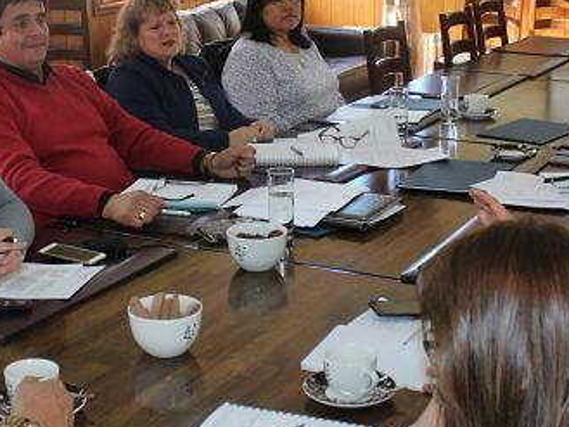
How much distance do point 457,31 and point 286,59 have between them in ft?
15.2

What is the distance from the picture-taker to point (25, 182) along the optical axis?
9.25 feet

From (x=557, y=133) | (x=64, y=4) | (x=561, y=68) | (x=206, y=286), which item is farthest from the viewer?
(x=64, y=4)

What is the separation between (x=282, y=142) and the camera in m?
3.26

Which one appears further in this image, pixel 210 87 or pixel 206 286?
pixel 210 87

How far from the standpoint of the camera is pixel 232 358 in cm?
184

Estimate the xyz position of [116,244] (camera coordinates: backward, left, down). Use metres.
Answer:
(-2.42, 0.35, 0.07)

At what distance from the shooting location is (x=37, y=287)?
2139mm

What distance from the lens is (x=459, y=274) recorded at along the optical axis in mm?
1127

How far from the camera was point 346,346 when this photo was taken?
5.70 ft

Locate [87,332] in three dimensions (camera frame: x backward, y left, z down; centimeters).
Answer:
(-195, 34, 20)

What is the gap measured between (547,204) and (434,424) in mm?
1464

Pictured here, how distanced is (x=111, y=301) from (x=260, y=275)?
1.01 feet

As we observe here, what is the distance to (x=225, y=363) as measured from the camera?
1819 millimetres

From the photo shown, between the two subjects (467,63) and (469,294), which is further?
(467,63)

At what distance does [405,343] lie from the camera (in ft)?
6.19

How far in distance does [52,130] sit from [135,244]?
758 mm

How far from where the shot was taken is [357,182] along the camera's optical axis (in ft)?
9.63

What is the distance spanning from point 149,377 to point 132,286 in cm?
43

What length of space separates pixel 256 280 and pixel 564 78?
269 centimetres

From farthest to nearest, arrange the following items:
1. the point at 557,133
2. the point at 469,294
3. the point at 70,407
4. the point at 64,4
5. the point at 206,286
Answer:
the point at 64,4
the point at 557,133
the point at 206,286
the point at 70,407
the point at 469,294

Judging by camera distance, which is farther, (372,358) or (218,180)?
(218,180)

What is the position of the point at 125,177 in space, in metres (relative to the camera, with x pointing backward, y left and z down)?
(-3.21, 0.45, -0.10)
